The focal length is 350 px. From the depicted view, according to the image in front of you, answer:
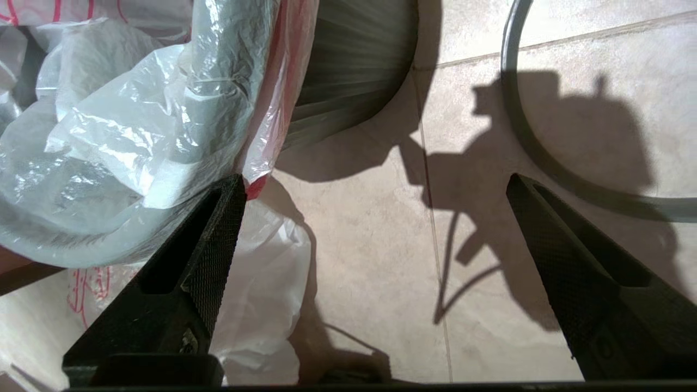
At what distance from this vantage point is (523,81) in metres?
0.303

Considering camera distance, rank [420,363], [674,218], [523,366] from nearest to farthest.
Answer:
[674,218]
[523,366]
[420,363]

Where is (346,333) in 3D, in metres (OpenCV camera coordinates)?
(-0.005, 0.182, 0.459)

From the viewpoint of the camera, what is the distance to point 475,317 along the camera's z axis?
0.378 meters

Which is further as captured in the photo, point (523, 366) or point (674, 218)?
point (523, 366)

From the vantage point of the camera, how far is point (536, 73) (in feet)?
0.974

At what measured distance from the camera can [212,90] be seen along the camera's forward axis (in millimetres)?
89

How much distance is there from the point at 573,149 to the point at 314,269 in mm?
312

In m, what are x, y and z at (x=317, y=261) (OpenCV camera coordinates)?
(-0.041, 0.084, 0.445)

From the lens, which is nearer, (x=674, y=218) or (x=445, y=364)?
(x=674, y=218)

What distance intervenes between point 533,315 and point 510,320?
24mm

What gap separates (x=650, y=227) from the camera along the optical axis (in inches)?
11.61

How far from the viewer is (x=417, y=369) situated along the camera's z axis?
0.428m

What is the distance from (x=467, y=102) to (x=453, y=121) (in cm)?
2.1

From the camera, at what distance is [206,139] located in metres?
0.093

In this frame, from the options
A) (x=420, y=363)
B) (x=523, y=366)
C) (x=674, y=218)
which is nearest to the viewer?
(x=674, y=218)

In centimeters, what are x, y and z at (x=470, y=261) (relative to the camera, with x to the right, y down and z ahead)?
(12.6, 6.9, 36.5)

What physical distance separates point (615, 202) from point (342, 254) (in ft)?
0.908

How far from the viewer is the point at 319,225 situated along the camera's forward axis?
1.406ft

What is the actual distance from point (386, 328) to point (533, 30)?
348 millimetres

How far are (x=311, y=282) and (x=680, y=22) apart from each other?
428 millimetres

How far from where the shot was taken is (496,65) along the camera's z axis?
313mm

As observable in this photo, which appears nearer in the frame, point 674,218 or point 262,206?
point 674,218
